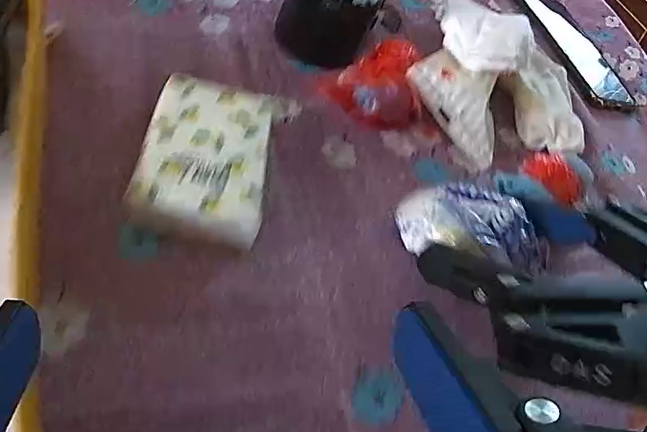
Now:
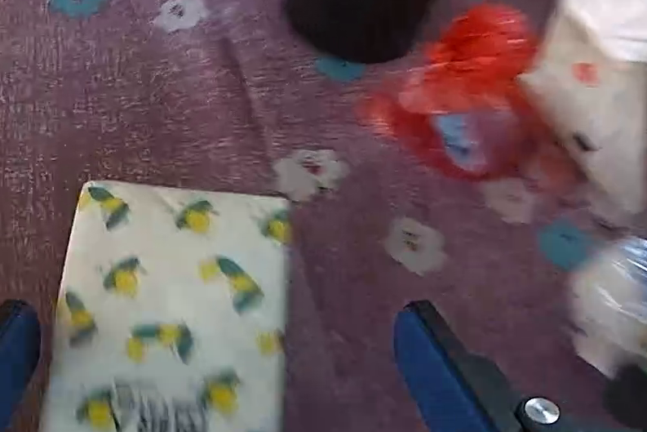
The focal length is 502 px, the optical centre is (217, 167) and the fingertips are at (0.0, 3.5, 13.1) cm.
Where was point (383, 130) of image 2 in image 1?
[327, 96]
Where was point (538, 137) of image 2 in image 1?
[419, 111]
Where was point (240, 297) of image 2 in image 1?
[248, 131]
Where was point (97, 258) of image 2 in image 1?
[178, 104]
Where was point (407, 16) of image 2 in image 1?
[347, 39]
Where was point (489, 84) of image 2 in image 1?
[389, 74]
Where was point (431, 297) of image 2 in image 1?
[345, 177]
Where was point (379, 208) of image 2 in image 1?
[320, 131]
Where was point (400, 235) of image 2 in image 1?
[330, 146]
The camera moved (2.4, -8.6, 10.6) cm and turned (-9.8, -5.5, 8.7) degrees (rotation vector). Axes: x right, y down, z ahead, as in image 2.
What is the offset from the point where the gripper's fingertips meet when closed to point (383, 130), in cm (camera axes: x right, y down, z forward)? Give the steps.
Match in image 1: (327, 96)
Lens distortion: small
Corrected for the turn = (327, 96) rotated by (9.8, 5.5, -8.7) degrees = (365, -19)
Parallax in y = -19 - 130 = -149 px
Pixels from centre = -19 - 167 = -186 px
Depth = (focal length * move down - pixels from centre * move ahead) / parallax = (502 * (-8.6) - (-186) * 10.6) / (-149) = (-4317.2 - (-1971.6)) / (-149) = -2345.6 / (-149) = 15.7 cm
Right of the camera: about 5.4 cm
Down from the camera: about -1.2 cm
From the fingertips = (right, down, depth) - fingertips = (5.4, -1.2, 15.7) - (0.0, 3.5, 13.1) = (5.4, -4.7, 2.6) cm
Between the fingers? no
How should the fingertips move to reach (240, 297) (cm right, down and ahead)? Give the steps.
Match in image 1: (248, 131)
Lens distortion: small
Corrected for the turn = (248, 131) rotated by (9.8, 5.5, -8.7) degrees = (286, 34)
Parallax in y = 34 - 297 = -263 px
Pixels from centre = 34 - 167 = -133 px
Depth = (focal length * move down - pixels from centre * move ahead) / parallax = (502 * (-8.6) - (-133) * 10.6) / (-263) = (-4317.2 - (-1409.8)) / (-263) = -2907.4 / (-263) = 11.1 cm
Right of the camera = (x - centre x) * depth / focal length = (240 - 217) * 11.1 / 502 = 0.5 cm
Down from the camera = (y - centre y) * depth / focal length = (297 - 167) * 11.1 / 502 = 2.9 cm
From the fingertips = (right, down, depth) - fingertips = (0.5, 2.9, 11.1) - (0.0, 3.5, 13.1) = (0.5, -0.6, -2.0) cm
Between the fingers? maybe
